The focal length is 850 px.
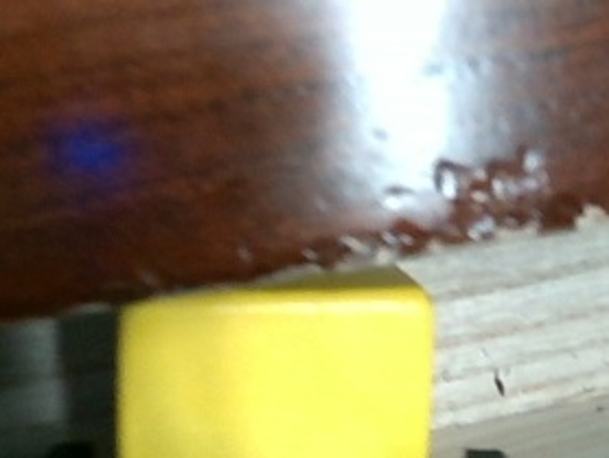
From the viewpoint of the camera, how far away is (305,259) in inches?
3.54

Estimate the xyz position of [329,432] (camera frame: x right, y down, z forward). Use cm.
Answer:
(0.4, 3.1, 13.4)

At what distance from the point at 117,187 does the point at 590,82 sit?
52 millimetres

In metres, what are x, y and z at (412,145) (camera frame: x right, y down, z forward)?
(0.012, -0.009, 0.090)

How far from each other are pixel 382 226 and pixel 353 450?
56 millimetres

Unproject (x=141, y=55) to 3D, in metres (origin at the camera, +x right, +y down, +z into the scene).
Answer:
(-0.016, -0.017, 0.084)

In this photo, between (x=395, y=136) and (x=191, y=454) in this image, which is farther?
(x=191, y=454)

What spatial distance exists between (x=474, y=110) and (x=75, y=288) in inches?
1.79

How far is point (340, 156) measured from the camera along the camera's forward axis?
8.9cm

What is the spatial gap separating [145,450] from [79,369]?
52 mm

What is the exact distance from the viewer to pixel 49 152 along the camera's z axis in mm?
84

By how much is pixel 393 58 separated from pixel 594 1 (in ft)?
0.08

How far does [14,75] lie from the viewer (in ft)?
0.27

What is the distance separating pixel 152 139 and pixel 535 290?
127 mm

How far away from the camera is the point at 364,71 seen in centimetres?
8.8

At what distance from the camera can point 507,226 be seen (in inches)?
3.67

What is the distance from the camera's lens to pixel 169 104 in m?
0.09

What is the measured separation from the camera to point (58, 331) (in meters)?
0.17

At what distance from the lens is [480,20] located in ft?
0.29
